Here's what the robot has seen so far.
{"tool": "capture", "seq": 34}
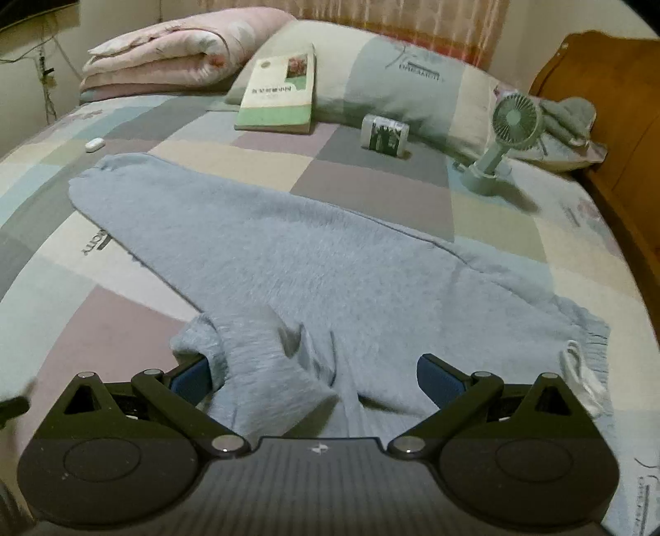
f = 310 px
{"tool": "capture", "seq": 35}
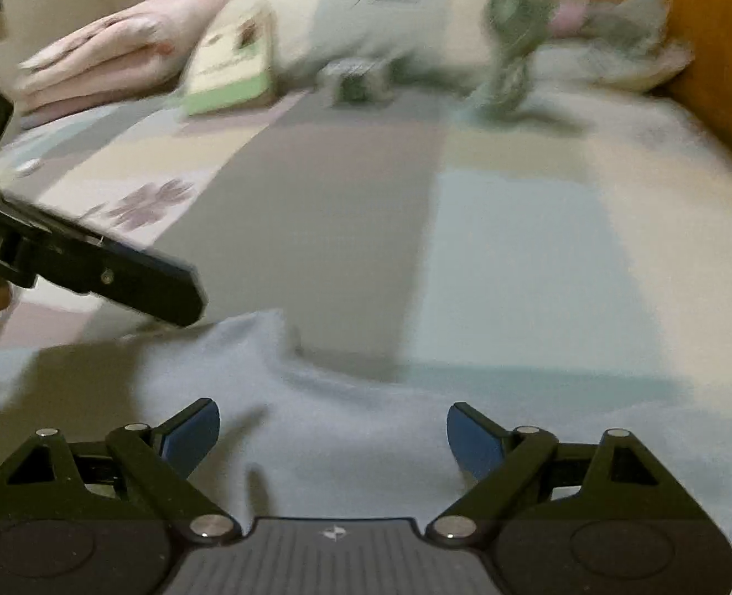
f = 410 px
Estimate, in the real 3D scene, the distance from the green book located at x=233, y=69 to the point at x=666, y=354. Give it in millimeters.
726 mm.

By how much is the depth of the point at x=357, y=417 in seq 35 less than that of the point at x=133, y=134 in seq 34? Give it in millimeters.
405 mm.

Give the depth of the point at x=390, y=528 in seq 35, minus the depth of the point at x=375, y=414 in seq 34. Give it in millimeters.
-160 mm.

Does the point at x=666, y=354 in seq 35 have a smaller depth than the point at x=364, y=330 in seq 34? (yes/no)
Yes.

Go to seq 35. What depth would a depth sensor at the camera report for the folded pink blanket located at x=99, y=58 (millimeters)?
805 mm.

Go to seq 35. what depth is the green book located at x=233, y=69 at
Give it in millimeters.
617 mm.

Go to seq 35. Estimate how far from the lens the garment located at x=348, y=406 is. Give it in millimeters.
183 mm.

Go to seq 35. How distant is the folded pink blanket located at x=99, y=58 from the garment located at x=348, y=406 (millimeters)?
1168 mm.

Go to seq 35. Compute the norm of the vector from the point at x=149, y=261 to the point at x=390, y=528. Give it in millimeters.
206 mm.

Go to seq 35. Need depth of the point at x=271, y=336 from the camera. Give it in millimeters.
219 mm.

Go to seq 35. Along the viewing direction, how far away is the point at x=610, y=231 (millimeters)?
300 mm.

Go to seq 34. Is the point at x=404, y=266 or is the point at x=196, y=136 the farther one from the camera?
The point at x=196, y=136.

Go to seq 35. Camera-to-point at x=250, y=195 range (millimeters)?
377 mm.

